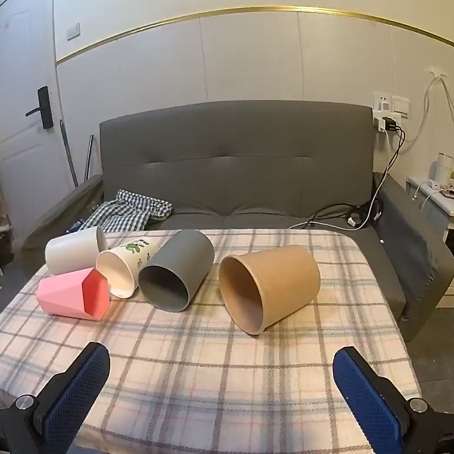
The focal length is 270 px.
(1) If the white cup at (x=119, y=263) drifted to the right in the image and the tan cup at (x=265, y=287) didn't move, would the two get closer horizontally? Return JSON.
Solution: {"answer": "yes"}
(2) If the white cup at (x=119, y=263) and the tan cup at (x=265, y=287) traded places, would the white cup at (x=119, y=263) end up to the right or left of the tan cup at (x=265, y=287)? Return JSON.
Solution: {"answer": "right"}
